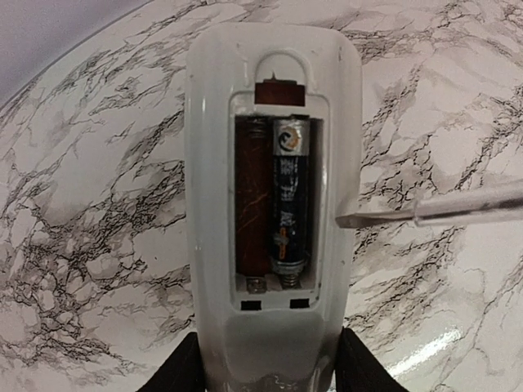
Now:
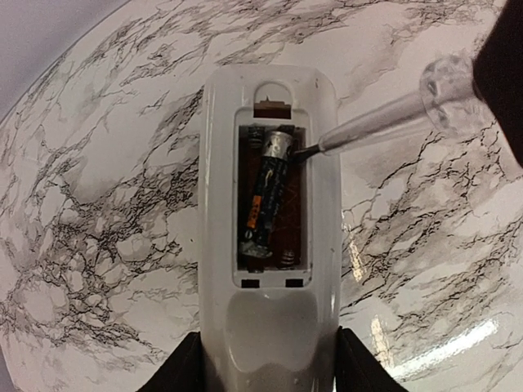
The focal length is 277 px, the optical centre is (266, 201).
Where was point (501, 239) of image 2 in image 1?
[436, 245]
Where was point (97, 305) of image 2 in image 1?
[69, 322]
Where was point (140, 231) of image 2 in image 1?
[109, 251]
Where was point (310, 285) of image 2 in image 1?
moved
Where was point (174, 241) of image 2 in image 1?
[140, 259]
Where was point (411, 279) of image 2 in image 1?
[353, 285]
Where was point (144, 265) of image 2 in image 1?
[112, 282]
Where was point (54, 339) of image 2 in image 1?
[25, 358]
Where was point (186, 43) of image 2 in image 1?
[151, 77]
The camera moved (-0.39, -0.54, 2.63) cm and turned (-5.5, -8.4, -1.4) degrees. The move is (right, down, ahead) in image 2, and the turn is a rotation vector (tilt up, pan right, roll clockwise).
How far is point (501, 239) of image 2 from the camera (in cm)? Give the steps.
In image 1: (436, 245)
Lens distortion: too large to triangulate
Depth ≈ 14.3 cm
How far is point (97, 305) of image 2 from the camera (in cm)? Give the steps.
In image 1: (69, 322)
Lens distortion: too large to triangulate
Depth ≈ 21.3 cm
